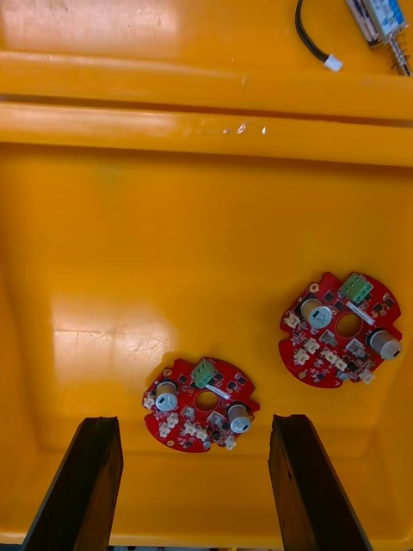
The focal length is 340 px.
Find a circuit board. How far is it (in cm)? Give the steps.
Pixel: (324, 356)
Edges: (303, 381), (376, 280)
Span in pixels = √((376 − 303)² + (381 − 280)²) = 125 px
True span ≈ 9.1 cm
Depth = focal length × true span / span in pixels = 340 × 9.1 / 125 = 24.8 cm
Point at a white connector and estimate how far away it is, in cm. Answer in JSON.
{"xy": [311, 345], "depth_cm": 24.1}
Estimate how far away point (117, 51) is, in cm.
17.8
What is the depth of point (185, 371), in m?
0.261
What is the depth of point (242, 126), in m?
0.134
